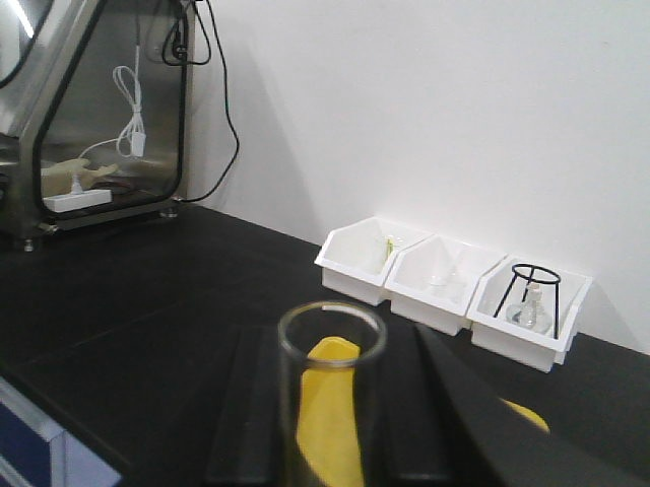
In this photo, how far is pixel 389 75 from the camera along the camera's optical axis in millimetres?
1092

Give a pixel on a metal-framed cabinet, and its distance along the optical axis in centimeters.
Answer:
(92, 113), 112.7 centimeters

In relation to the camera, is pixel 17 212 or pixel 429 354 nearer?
pixel 429 354

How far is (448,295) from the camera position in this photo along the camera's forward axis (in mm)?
1024

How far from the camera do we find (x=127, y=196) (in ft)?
4.064

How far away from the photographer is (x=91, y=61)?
1.091 meters

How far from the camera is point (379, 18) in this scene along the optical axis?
108.2 centimetres

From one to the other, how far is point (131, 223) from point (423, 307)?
2.548 feet

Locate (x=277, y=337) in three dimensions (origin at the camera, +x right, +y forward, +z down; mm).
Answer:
(-10, 108, 24)

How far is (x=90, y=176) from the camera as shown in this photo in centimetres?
116.3

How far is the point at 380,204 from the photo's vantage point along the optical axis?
1.160 metres

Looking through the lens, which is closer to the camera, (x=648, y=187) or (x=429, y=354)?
(x=429, y=354)

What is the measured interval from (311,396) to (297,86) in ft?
3.911

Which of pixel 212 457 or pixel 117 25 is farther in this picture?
pixel 117 25

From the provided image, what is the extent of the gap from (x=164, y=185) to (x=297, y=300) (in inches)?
22.02

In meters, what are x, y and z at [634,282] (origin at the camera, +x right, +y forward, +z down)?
(0.553, 0.903, 0.098)

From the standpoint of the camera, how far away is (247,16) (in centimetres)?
127.5

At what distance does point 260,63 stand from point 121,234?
54.6 cm
